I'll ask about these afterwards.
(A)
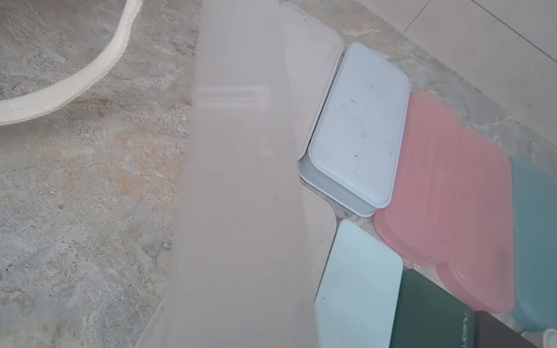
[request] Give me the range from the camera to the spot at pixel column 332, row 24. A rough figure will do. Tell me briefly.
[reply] About 46 cm.
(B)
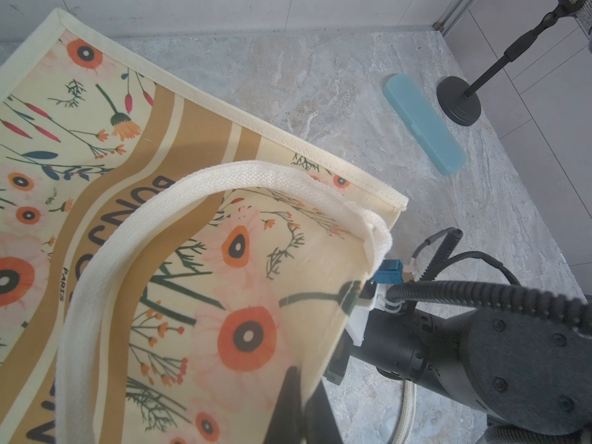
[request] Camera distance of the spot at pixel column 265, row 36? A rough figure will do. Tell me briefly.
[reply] 45 cm, roughly.
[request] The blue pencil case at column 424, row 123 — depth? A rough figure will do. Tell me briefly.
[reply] 50 cm.
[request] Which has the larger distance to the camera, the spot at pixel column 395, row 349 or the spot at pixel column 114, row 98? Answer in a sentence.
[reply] The spot at pixel column 114, row 98 is the more distant one.
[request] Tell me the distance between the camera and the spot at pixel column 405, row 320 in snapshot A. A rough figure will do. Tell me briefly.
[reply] Roughly 26 cm from the viewpoint.
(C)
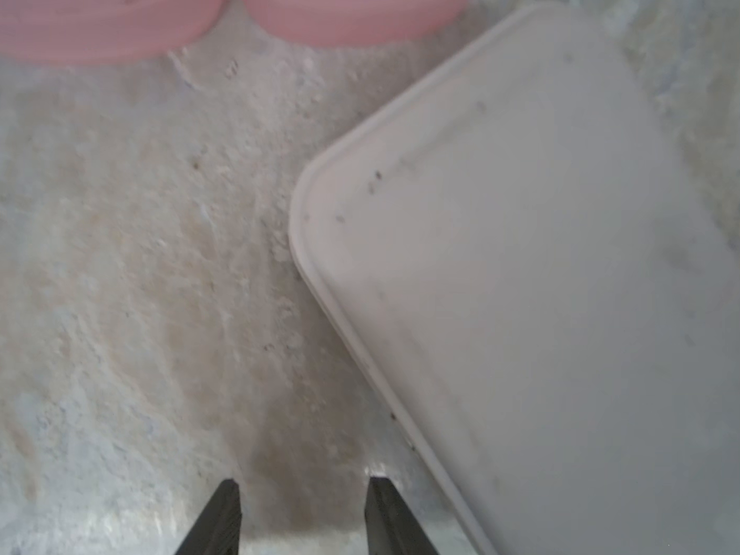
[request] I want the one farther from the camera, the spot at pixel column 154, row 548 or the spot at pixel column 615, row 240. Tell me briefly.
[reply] Looks like the spot at pixel column 615, row 240.
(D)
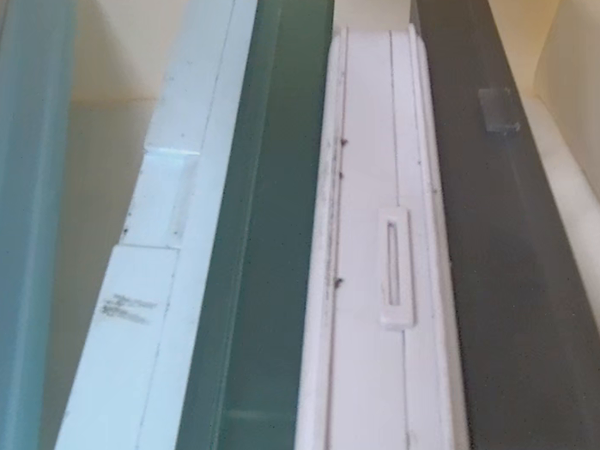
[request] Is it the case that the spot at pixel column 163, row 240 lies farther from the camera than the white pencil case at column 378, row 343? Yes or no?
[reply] Yes.
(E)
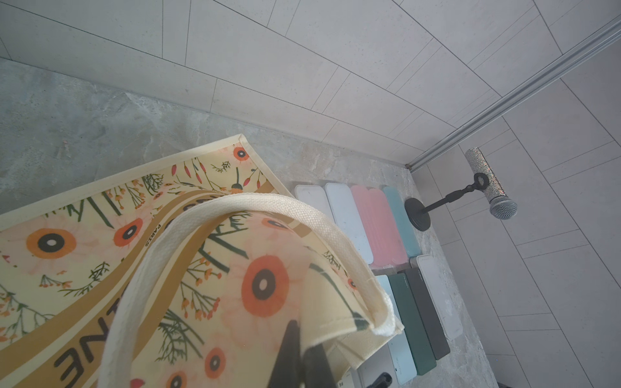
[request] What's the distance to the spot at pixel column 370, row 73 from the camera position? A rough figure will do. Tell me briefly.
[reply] 50 cm.
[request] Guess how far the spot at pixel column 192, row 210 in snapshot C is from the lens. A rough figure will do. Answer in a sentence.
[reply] The spot at pixel column 192, row 210 in snapshot C sits about 10 cm away.
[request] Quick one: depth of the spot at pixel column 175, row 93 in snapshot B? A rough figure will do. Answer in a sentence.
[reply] The depth is 27 cm.
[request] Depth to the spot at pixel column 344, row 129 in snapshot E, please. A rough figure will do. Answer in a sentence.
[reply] It's roughly 64 cm from the lens.
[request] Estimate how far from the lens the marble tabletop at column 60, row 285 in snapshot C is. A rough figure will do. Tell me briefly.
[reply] Depth: 9 cm.
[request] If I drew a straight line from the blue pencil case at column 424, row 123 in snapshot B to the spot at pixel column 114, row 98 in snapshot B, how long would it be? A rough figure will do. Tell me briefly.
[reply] Somewhere around 51 cm.
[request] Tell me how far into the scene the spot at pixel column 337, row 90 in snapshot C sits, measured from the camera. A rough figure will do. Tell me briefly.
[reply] About 11 cm from the camera.
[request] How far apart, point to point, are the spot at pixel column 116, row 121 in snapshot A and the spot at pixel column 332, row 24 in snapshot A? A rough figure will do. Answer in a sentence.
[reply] It's about 33 cm.
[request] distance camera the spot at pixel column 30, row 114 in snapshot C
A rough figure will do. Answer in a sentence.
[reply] The depth is 9 cm.
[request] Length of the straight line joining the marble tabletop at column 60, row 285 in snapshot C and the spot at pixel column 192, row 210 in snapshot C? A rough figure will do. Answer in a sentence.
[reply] They're about 4 cm apart.
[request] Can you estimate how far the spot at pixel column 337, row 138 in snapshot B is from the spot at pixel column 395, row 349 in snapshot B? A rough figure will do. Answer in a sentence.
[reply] It comes to 32 cm.
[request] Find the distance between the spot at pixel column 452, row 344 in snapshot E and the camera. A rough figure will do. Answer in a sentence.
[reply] I'd say 58 cm.
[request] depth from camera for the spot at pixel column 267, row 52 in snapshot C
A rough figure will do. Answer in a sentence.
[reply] Its depth is about 10 cm.
